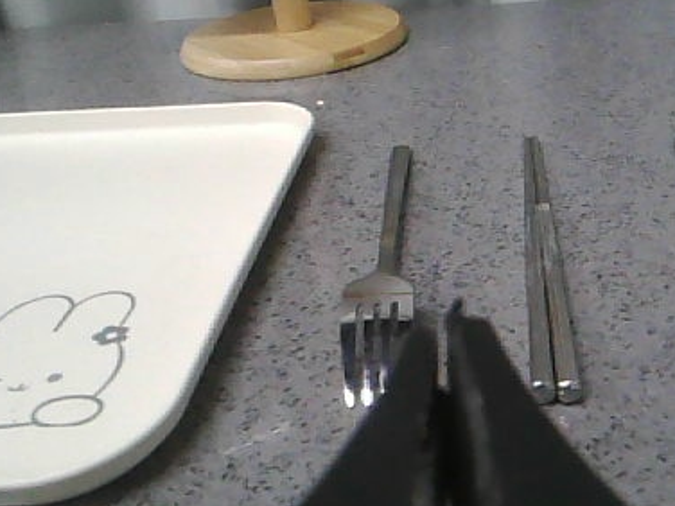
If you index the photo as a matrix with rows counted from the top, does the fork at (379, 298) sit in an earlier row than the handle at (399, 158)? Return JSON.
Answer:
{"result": "no"}
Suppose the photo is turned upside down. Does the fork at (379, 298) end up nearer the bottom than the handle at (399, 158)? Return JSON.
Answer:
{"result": "no"}
